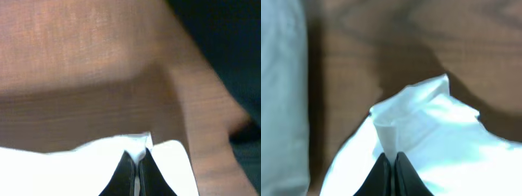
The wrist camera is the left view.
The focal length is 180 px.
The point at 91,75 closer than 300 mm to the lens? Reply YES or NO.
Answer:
YES
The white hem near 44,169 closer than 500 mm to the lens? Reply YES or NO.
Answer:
YES
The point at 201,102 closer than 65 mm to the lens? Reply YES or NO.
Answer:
NO
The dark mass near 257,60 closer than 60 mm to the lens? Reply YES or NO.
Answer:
NO
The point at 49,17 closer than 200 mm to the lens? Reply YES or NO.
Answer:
YES
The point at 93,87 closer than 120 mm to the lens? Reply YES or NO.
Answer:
NO
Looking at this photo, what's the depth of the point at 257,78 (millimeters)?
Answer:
About 140 mm
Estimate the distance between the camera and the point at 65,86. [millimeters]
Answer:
About 171 mm
